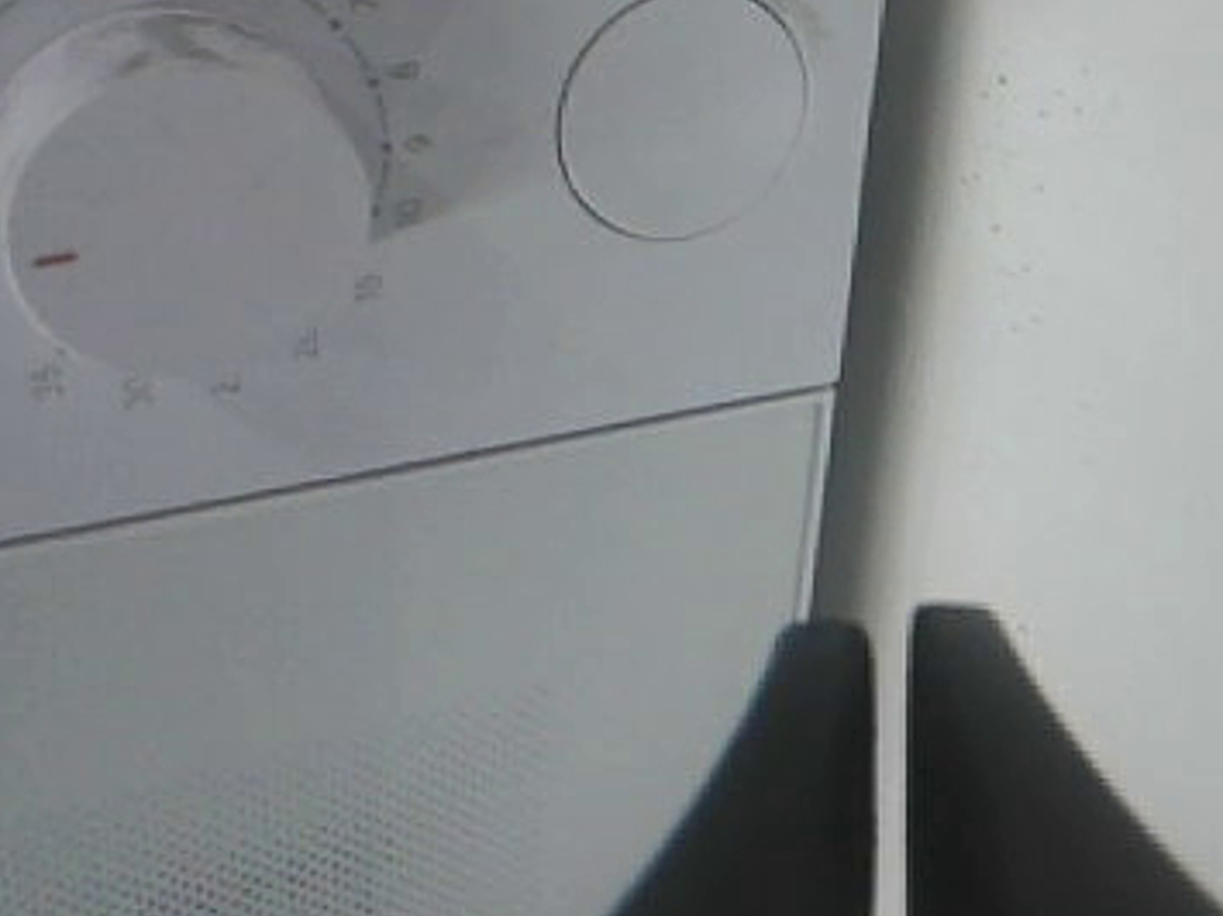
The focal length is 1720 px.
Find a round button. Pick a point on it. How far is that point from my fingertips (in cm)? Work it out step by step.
Where the fingertips would meet: pixel (856, 740), depth: about 12.0 cm
Round button: pixel (683, 115), depth: about 21.7 cm
Forward = object depth - fingertip depth = 21.7 - 12.0 = 9.7 cm
Right of the fingertips: about -2.2 cm
Down from the fingertips: about -5.4 cm
Straight-line distance = sqrt(forward^2 + right^2 + down^2) = sqrt(9.7^2 + (-2.2)^2 + (-5.4)^2) = 11.3 cm
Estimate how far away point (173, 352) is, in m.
0.183
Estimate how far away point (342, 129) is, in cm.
18.1
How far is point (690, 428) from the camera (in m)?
0.242
